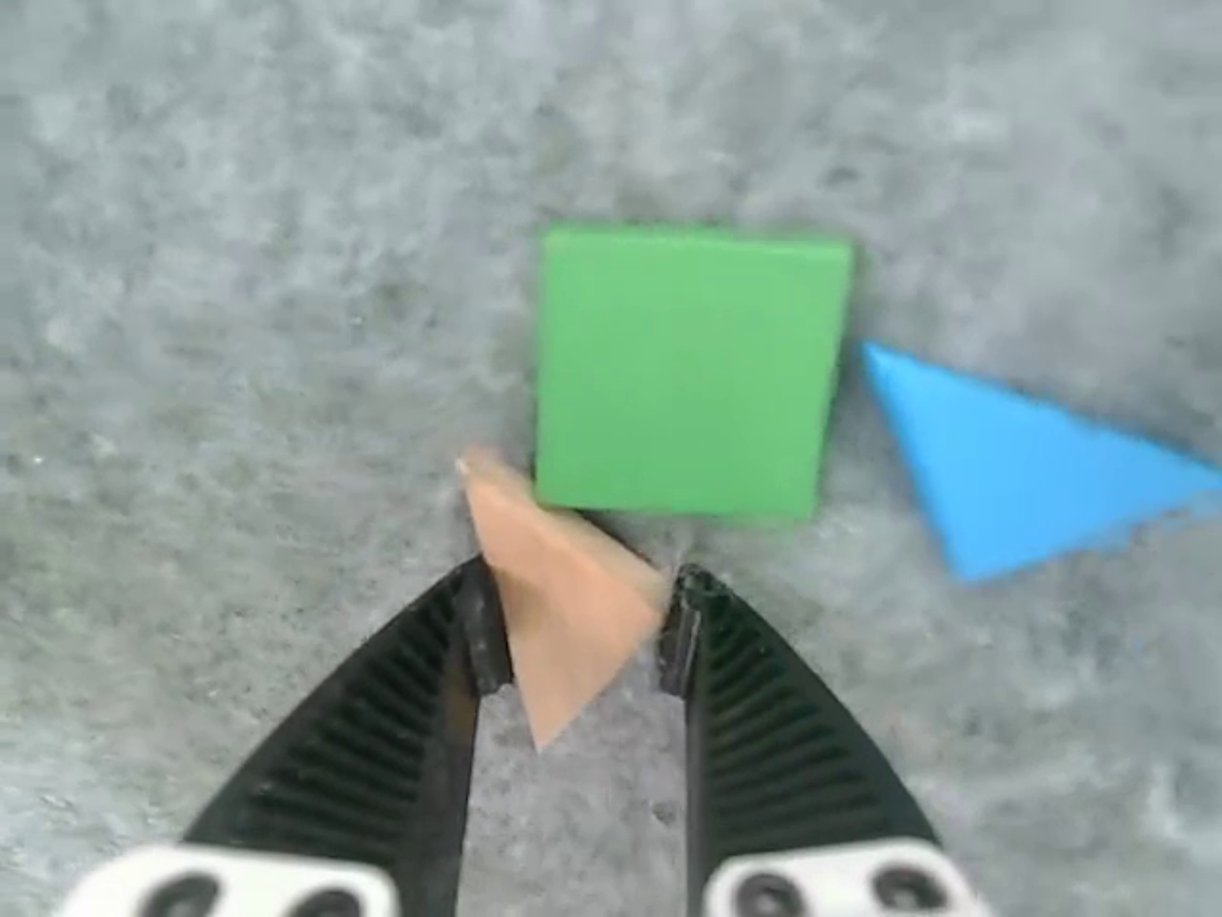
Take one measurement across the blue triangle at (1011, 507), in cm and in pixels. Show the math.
Actual size ≈ 2.4 cm
Endpoints: (987, 578), (1048, 403)
Size in the image = √((1048 − 987)² + (578 − 403)²) = 185 px
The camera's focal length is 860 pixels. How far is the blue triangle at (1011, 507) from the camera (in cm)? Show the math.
Distance from the camera = focal length × actual size / size in the image = 860 × 2.4 / 185 = 11.2 cm
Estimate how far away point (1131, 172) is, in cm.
9.9
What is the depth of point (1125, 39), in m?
0.09
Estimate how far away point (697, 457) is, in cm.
11.2
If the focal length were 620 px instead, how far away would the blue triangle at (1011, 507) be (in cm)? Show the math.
Distance from the camera = focal length × actual size / size in the image = 620 × 2.4 / 185 = 8.0 cm
